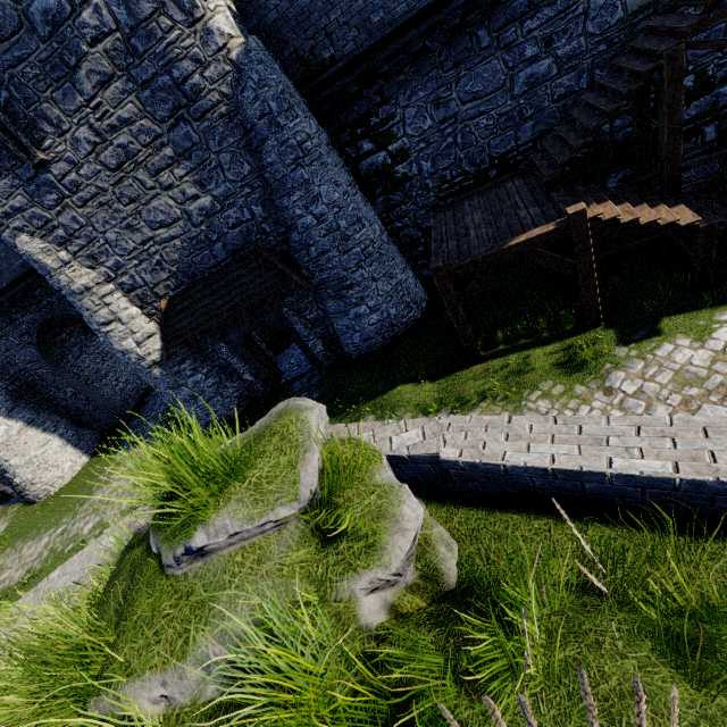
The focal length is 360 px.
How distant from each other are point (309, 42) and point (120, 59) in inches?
186

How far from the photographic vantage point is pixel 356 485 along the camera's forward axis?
3.32 meters

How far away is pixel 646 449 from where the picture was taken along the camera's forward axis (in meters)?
2.61

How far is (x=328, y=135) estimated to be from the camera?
11695 millimetres

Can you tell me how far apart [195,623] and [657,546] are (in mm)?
3484

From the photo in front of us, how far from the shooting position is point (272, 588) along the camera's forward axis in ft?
9.42

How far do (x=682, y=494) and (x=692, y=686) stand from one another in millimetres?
1150

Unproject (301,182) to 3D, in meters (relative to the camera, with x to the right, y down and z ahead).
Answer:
(-1.76, -5.16, 10.34)

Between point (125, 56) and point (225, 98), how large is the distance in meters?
2.37

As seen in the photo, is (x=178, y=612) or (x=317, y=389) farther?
(x=317, y=389)

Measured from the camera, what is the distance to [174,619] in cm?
291

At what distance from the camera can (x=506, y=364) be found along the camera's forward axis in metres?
9.70

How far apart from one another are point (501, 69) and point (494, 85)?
14.4 inches

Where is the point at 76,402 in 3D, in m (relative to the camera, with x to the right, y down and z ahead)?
(-16.24, 2.22, 20.58)

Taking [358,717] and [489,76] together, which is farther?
[489,76]

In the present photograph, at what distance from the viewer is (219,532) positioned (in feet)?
9.52

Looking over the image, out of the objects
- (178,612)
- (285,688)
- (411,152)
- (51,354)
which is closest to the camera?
(285,688)

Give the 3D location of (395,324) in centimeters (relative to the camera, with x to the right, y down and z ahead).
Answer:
(113, -137, 1274)

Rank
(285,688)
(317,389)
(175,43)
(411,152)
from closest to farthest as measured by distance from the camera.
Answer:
(285,688), (175,43), (411,152), (317,389)

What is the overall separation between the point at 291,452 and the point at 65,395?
23304 millimetres

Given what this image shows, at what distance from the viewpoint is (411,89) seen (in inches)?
417

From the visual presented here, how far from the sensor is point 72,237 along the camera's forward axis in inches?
456
